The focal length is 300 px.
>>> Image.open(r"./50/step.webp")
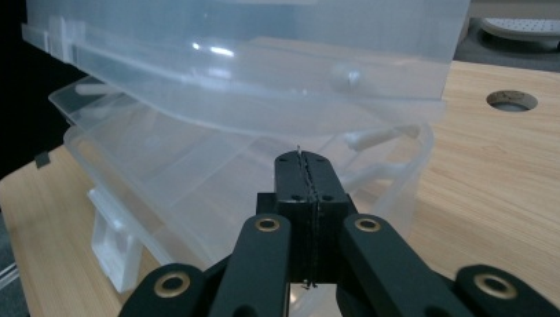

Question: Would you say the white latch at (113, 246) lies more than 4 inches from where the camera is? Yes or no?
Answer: Yes

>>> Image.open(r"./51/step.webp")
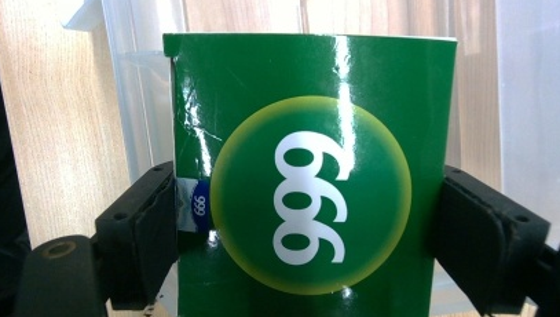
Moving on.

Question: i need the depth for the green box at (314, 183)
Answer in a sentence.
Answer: From where the picture was taken, the green box at (314, 183) is about 3.0 inches away.

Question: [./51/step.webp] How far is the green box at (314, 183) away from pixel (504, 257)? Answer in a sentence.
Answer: Going straight from the green box at (314, 183) to pixel (504, 257) covers 1.7 inches.

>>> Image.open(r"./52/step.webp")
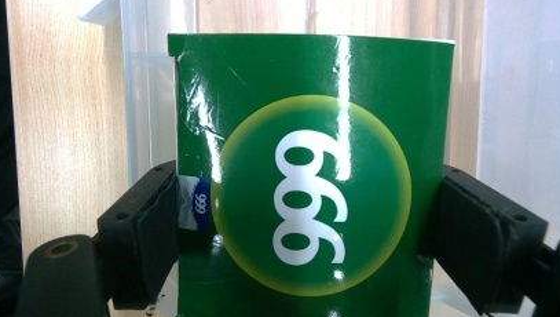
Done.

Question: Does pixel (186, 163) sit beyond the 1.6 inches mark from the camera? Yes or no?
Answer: Yes

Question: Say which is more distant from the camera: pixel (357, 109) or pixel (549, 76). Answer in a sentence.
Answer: Out of pixel (357, 109) and pixel (549, 76), the one further from the camera is pixel (549, 76).

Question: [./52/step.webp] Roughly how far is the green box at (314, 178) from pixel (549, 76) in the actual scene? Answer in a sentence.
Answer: The real-world distance between the green box at (314, 178) and pixel (549, 76) is approximately 9.6 inches.

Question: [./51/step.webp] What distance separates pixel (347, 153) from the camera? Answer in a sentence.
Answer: The image puts pixel (347, 153) at a depth of 3.0 inches.

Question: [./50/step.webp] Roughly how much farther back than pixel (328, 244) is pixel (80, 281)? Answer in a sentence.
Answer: The depth gap between pixel (328, 244) and the farther pixel (80, 281) is 8.1 inches.

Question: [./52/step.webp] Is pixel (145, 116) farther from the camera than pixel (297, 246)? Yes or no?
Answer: Yes

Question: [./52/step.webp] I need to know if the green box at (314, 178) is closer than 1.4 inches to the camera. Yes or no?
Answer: No

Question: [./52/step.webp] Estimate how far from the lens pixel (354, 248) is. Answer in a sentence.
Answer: Pixel (354, 248) has a depth from the camera of 3.1 inches.

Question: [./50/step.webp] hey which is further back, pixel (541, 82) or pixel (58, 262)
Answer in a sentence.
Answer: Of the two, pixel (541, 82) and pixel (58, 262), the farther is pixel (541, 82).

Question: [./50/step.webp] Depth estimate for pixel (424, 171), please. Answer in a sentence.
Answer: Pixel (424, 171) lies at roughly 12.2 inches from the camera.

